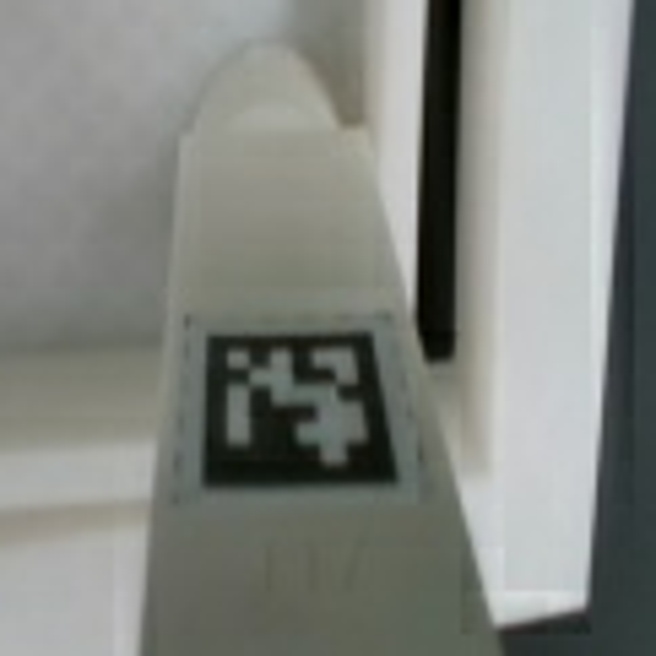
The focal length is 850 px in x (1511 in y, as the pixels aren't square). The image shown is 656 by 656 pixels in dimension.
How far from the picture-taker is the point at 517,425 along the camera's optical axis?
0.163m

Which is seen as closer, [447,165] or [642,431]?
[447,165]

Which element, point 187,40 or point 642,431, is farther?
point 642,431

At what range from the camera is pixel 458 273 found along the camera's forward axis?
0.164m

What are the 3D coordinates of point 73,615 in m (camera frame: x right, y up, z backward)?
(-0.050, -0.032, -0.163)

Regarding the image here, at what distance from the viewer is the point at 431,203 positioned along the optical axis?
6.97 inches

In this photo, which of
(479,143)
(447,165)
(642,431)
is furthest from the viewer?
(642,431)

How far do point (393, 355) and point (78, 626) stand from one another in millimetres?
90

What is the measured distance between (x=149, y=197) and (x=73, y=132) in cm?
1.7

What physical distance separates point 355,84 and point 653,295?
72 mm

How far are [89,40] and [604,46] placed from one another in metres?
0.093

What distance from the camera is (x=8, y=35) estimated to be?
0.161 metres

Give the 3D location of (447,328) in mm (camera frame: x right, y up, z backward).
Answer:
(25, 0, -182)

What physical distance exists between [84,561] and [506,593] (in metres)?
0.083

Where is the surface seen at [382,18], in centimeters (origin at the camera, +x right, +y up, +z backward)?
(1.0, 3.2, -16.2)

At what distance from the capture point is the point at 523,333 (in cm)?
15.9

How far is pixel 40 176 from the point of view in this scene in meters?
0.168

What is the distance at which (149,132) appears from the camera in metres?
0.168

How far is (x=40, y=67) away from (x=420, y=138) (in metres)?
0.074

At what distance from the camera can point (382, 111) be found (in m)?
0.164

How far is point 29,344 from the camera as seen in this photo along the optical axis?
17.5 centimetres

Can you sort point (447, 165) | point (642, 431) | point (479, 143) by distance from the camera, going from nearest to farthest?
point (479, 143) → point (447, 165) → point (642, 431)
